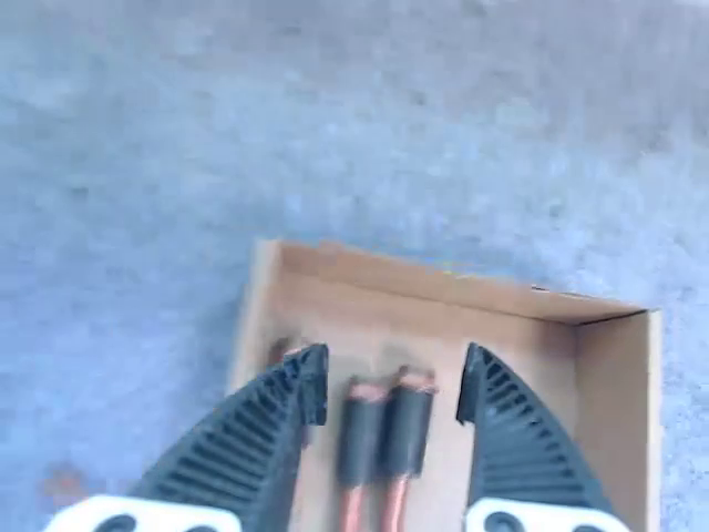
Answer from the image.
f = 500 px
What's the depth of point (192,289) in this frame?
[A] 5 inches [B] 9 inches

[B]

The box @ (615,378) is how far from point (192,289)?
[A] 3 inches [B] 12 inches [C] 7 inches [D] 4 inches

[C]

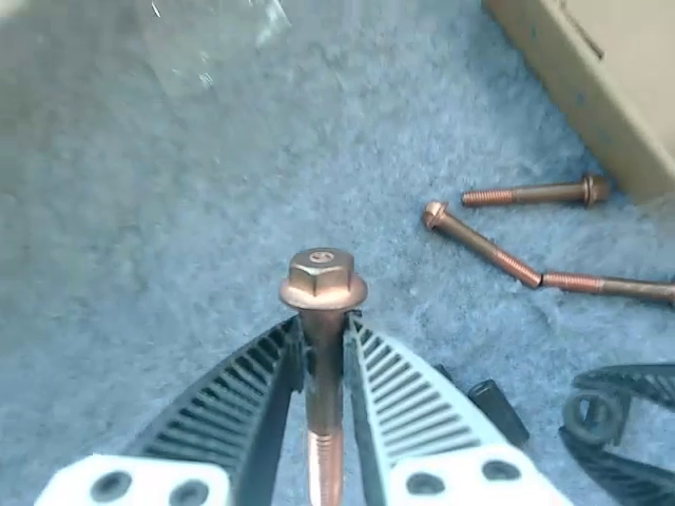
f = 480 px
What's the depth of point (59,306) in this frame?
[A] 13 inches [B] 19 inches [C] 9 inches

[A]

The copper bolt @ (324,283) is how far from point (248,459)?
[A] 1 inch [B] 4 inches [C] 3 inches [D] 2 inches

[D]

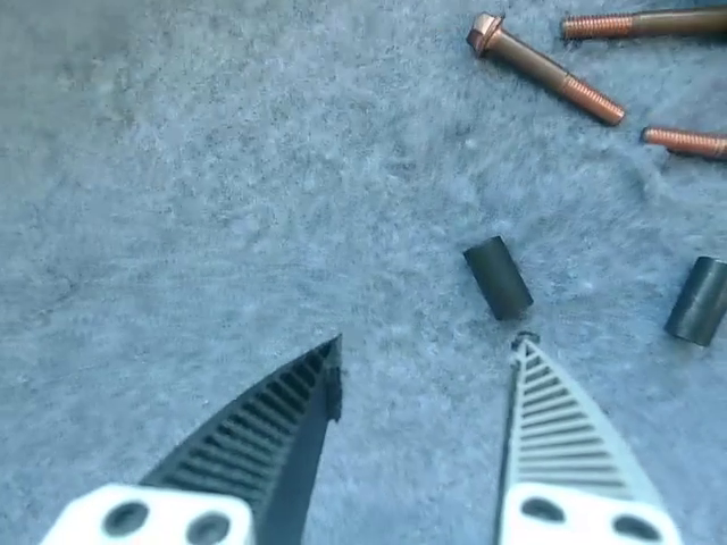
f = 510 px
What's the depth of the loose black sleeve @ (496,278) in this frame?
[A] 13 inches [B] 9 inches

[B]

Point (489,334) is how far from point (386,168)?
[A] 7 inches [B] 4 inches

[B]

